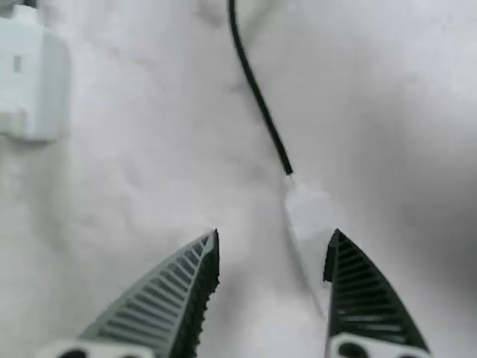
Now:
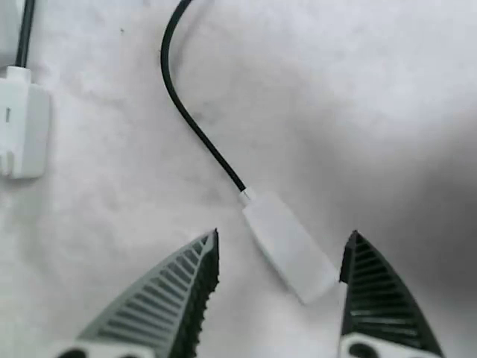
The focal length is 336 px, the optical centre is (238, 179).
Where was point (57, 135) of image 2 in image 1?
[73, 93]
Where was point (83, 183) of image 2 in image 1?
[102, 152]
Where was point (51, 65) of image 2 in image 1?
[70, 8]
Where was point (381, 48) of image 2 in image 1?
out of view
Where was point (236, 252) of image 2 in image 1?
[274, 246]
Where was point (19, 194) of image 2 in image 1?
[26, 158]
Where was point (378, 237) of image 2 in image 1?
[443, 243]
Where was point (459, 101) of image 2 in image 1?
out of view
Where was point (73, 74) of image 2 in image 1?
[96, 22]
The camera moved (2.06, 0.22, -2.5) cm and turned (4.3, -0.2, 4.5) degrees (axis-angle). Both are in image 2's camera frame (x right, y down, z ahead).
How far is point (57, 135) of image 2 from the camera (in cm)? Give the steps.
Same point in image 1: (73, 93)
Lens distortion: small
Corrected for the turn = (73, 93) rotated by (-4.3, 0.2, -4.5) degrees = (72, 132)
Shift in x = 72 - 57 = 15 px
Pixels from centre = 72 - 238 = -166 px
Depth = (focal length · move right - pixels from centre · move ahead) / shift = (336 · 2.06 - (-166) · (-2.5)) / 15 = (692.16 - 415) / 15 = 277.16 / 15 = 18.5 cm
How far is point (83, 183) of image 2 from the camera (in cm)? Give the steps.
Same point in image 1: (102, 152)
Lens distortion: small
Corrected for the turn = (102, 152) rotated by (-4.3, 0.2, -4.5) degrees = (103, 188)
Shift in x = 103 - 83 = 20 px
Pixels from centre = 103 - 238 = -135 px
Depth = (focal length · move right - pixels from centre · move ahead) / shift = (336 · 2.06 - (-135) · (-2.5)) / 20 = (692.16 - 337.5) / 20 = 354.66 / 20 = 17.7 cm
